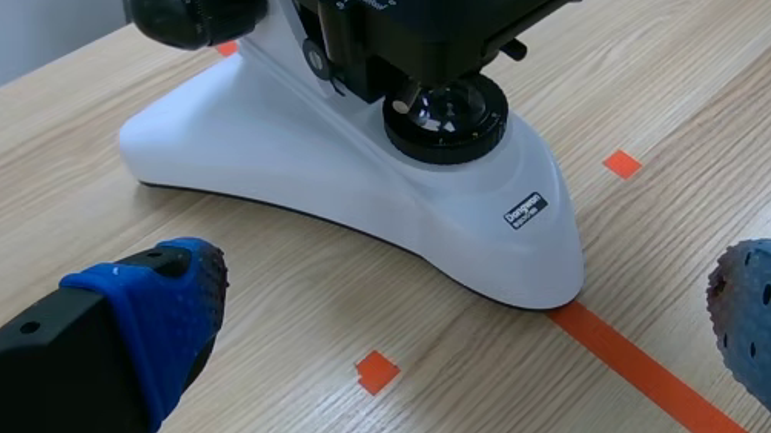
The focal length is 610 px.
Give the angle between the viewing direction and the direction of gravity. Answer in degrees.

40°

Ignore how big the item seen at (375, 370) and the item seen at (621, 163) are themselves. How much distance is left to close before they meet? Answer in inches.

7.7 inches

